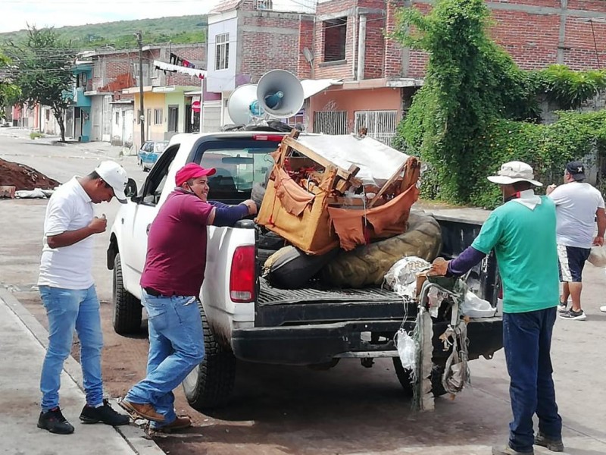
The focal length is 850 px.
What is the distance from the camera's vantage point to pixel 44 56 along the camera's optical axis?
67.1 metres

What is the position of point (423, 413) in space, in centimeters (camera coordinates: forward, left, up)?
(632, -89, -138)

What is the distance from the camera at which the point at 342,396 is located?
265 inches

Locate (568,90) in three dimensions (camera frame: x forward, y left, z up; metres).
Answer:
(23.53, -7.32, 3.77)

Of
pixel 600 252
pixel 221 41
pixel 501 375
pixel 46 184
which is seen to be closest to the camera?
pixel 501 375

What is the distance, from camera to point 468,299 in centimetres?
577

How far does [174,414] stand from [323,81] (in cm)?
2506

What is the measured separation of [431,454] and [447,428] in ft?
2.00

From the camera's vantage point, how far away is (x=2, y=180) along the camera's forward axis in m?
25.9

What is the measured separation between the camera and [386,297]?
575 centimetres

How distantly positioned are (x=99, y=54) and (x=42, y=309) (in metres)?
61.1

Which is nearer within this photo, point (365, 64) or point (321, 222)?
point (321, 222)

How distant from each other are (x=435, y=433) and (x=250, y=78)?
3445 cm

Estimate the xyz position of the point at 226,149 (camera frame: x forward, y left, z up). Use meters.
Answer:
(7.13, 0.64, 0.66)

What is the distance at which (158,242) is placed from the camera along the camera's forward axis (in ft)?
17.8

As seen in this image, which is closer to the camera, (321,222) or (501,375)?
(321,222)

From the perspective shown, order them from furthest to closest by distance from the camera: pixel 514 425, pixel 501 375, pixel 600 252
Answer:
1. pixel 600 252
2. pixel 501 375
3. pixel 514 425

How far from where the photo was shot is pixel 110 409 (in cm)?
554

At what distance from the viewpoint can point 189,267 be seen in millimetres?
5422

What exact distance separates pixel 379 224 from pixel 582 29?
1060 inches

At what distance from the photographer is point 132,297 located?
8.23 metres

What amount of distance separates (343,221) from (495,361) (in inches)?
114

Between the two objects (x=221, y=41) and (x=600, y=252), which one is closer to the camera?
(x=600, y=252)
